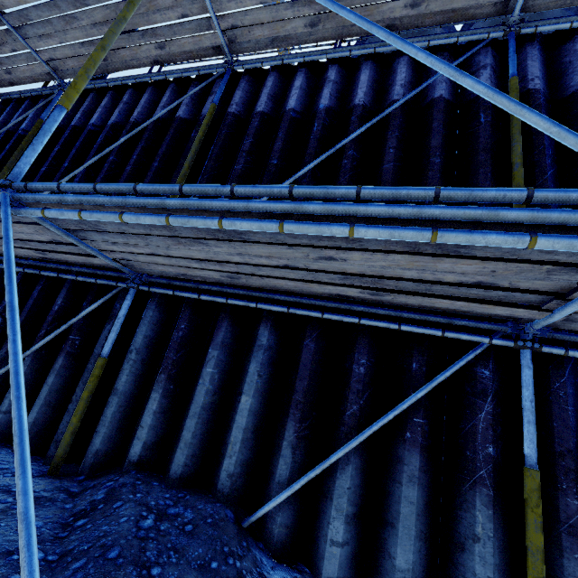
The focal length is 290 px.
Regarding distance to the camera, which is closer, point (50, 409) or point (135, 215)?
point (135, 215)

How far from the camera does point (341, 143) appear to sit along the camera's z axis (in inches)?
144

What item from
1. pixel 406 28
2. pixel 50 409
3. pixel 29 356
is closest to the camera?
pixel 50 409

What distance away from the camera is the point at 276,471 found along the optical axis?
2494 millimetres

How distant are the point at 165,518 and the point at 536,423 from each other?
116 inches

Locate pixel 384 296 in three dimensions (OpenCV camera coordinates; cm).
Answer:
(78, 6, 237)

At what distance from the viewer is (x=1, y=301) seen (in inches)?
172

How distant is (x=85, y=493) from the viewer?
2535 millimetres

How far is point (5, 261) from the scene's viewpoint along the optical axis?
180 cm

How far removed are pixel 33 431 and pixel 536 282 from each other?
4.92 metres

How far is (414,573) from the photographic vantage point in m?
2.06

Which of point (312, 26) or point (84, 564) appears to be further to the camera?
point (312, 26)

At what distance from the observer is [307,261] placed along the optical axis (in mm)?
2166

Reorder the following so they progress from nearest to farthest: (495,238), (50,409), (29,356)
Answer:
1. (495,238)
2. (50,409)
3. (29,356)

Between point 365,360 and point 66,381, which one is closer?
point 365,360

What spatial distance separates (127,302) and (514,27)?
19.0 feet

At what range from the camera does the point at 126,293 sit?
12.0 feet

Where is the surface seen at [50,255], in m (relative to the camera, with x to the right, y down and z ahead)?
(-2.95, -0.42, 3.57)

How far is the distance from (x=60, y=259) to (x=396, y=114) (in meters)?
4.75

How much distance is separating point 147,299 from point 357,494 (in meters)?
3.15

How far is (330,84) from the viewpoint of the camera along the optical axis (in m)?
4.25

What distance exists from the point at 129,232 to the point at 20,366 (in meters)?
1.26

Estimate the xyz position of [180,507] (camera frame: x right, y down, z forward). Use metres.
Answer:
(-0.89, 1.78, 2.36)
